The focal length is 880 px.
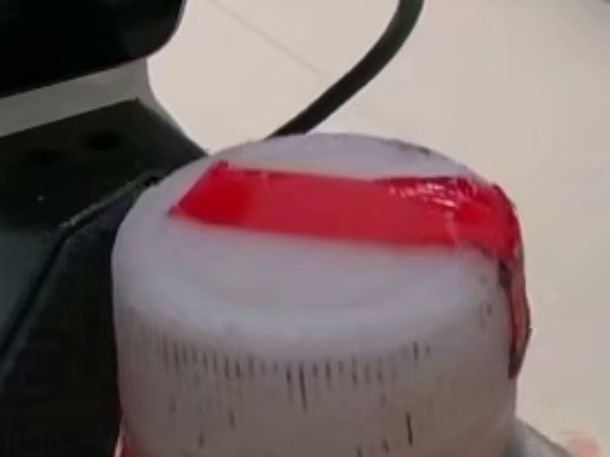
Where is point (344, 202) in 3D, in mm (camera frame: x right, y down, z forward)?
(4, -3, 90)

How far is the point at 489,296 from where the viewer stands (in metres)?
0.08

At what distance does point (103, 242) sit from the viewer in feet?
0.26

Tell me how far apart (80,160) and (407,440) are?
0.300ft

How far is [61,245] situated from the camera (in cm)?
7.7

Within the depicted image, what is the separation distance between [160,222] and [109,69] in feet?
0.24

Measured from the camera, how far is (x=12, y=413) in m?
0.07

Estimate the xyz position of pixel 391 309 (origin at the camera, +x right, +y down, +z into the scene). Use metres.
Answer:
(0.008, 0.007, 0.079)

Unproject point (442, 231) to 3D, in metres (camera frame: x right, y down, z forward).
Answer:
(0.014, 0.000, 0.086)

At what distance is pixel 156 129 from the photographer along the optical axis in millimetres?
162

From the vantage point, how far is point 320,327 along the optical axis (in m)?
0.08

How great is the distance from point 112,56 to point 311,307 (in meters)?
0.08

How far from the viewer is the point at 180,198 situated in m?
0.09

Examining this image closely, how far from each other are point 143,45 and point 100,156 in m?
0.02

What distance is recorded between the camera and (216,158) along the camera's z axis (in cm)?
9.9

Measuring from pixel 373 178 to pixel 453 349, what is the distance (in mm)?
21

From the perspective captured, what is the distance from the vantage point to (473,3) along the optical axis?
2.316 ft
